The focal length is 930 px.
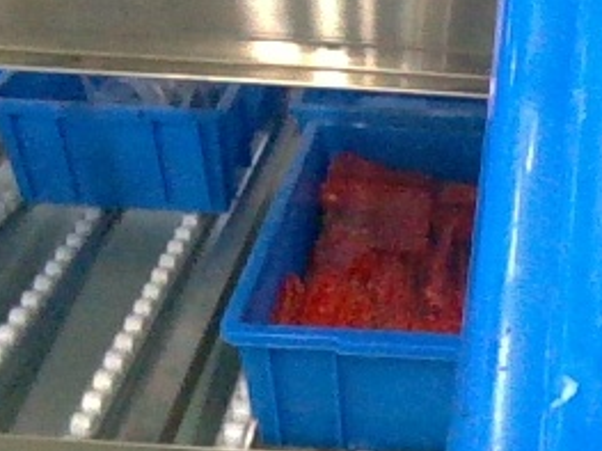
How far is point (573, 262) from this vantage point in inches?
2.69

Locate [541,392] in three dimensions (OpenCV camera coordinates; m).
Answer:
(0.018, 0.012, 0.066)

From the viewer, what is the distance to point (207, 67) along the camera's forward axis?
63.6 centimetres

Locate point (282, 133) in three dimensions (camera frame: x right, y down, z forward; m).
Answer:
(-0.022, -0.134, 1.435)

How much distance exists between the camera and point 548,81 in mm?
75

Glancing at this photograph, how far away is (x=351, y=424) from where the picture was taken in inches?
37.26

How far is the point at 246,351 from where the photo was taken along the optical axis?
90.4 centimetres

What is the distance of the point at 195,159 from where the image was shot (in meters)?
1.285

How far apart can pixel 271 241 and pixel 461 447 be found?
0.937 meters

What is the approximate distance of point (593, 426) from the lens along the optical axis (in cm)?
6.3

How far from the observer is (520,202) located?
0.073m

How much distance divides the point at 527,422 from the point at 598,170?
20 mm

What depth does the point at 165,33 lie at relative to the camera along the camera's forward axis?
0.629m

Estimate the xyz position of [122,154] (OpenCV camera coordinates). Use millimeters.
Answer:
(-225, -88, 1288)
